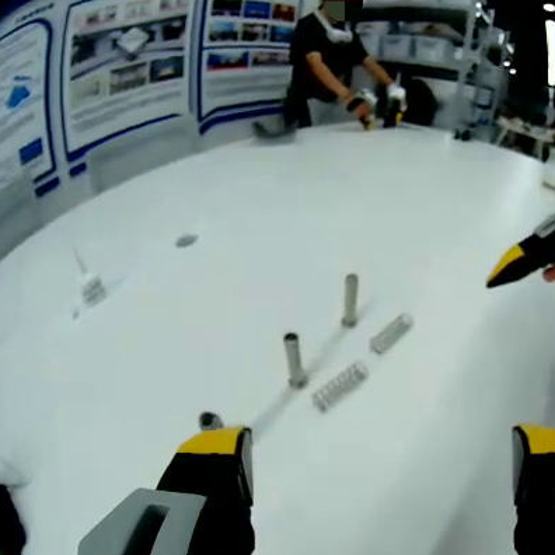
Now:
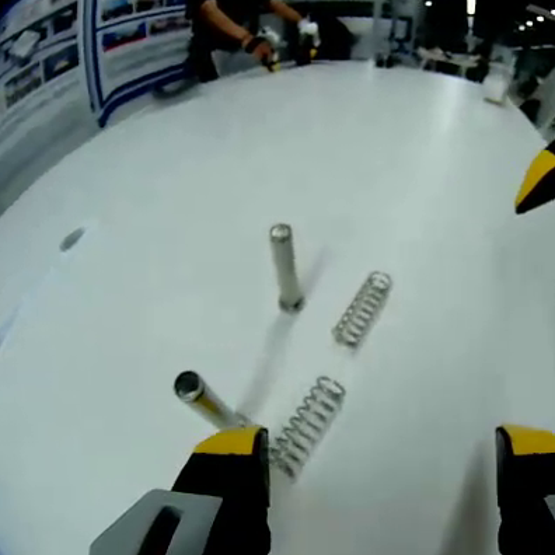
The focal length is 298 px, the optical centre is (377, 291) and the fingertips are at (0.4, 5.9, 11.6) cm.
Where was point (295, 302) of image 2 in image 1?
[350, 321]
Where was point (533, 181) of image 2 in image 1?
[501, 266]
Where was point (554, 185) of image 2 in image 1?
[518, 271]
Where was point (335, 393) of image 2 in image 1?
[361, 380]
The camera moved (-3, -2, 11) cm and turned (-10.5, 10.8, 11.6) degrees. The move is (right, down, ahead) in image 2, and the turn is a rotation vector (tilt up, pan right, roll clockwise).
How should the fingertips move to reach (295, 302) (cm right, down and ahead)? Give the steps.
Match in image 1: (350, 321)
Lens distortion: small
With the camera's turn undone = (350, 321) rotated by (10.5, -10.8, -11.6) degrees = (293, 277)
Disparity in y = 277 - 302 = -25 px
Pixels from centre = 277 - 291 = -14 px
Depth = (focal length * move down - pixels from centre * move ahead) / disparity = (298 * (-2) - (-14) * 11) / (-25) = (-596 - (-154)) / (-25) = -442 / (-25) = 17.7 cm
Right of the camera = (x - centre x) * depth / focal length = (295 - 377) * 17.7 / 298 = -4.9 cm
Down from the camera = (y - centre y) * depth / focal length = (302 - 291) * 17.7 / 298 = 0.7 cm
Offset = (right, down, depth) - fingertips = (-4.9, 0.7, 17.7) - (0.4, 5.9, 11.6) = (-5.3, -5.2, 6.1) cm
Would the fingertips close on that exact spot? no
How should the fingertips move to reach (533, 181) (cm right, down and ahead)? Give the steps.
Match in image 1: (501, 266)
Lens distortion: too large to triangulate
Estimated depth ~ 15.8 cm
Right of the camera ~ 9.7 cm
Down from the camera ~ -6.8 cm
Offset = (right, down, depth) - fingertips = (9.7, -6.8, 15.8) - (0.4, 5.9, 11.6) = (9.3, -12.7, 4.2) cm
Would the fingertips close on that exact spot? no
